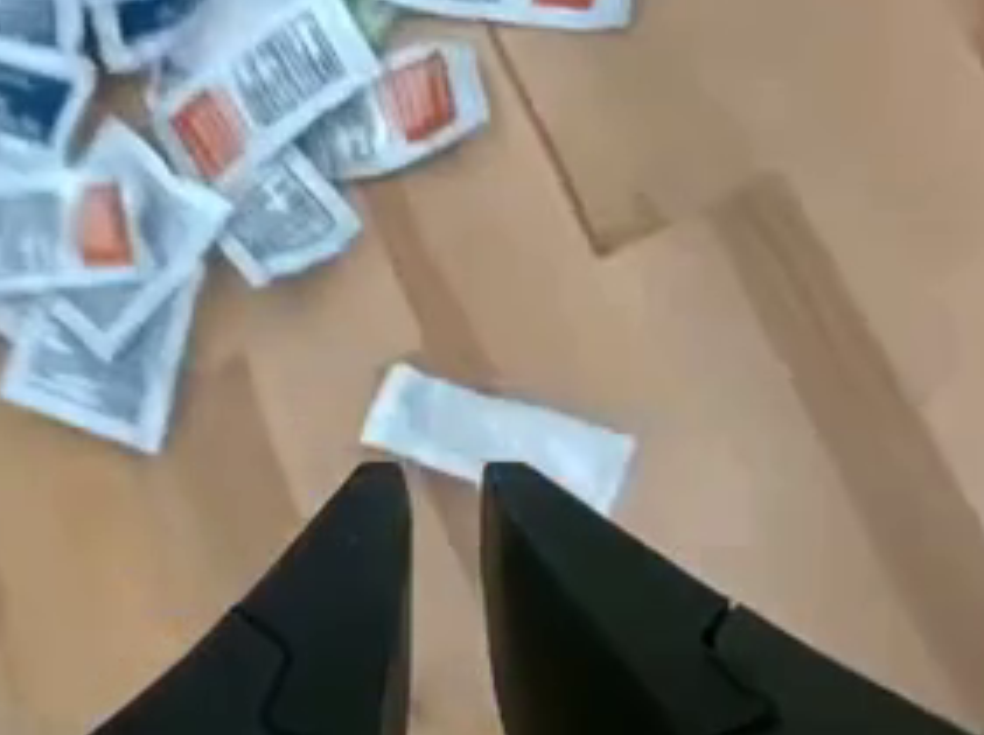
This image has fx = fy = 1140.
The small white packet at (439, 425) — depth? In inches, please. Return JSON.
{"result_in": 10.3}
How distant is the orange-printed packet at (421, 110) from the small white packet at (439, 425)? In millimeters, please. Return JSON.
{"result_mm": 77}
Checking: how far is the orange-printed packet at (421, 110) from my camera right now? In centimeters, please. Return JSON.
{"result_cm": 27.8}
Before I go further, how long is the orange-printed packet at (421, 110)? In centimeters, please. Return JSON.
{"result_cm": 4.6}
